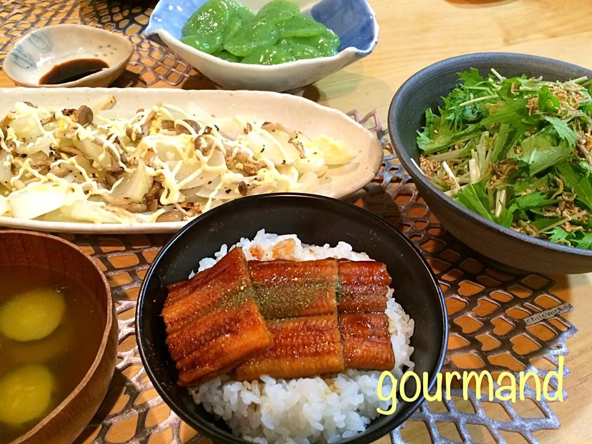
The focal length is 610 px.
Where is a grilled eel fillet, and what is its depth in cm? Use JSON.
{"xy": [214, 320], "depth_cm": 25.8}
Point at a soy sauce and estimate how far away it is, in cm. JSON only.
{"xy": [73, 71], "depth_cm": 42.3}
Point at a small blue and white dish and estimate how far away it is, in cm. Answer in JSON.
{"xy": [65, 52], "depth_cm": 43.5}
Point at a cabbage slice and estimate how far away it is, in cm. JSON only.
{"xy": [37, 200], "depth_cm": 33.4}
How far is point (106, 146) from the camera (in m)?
0.350
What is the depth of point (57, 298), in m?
0.276
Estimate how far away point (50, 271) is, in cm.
27.8
